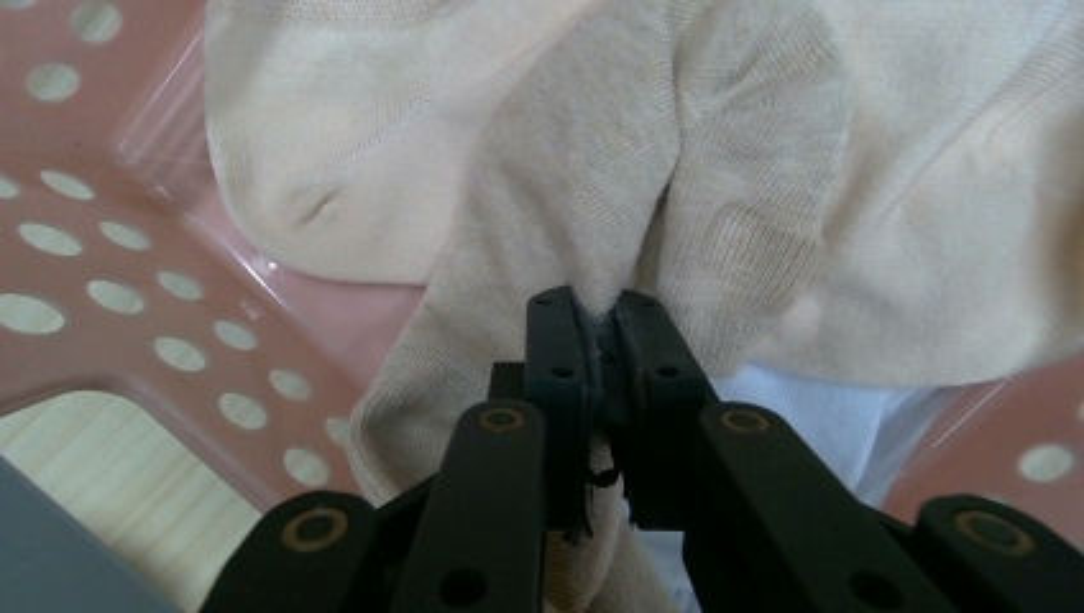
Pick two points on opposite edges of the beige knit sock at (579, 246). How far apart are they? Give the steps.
Physical size ≈ 5.9 cm
Edges: (469, 196), (758, 328)
Apparent size = √((758 - 469)² + (328 - 196)²) = 318 px
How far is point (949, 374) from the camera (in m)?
0.105
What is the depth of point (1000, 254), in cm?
9.9
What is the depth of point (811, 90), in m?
0.093
